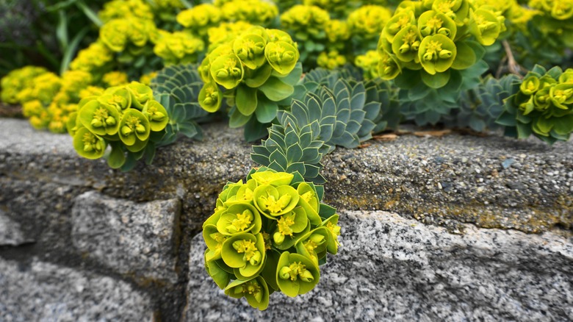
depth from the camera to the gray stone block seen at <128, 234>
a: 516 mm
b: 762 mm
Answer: a
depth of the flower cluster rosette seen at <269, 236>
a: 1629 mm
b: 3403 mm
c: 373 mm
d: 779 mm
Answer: c
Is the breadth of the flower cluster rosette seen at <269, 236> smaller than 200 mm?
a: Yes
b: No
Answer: a
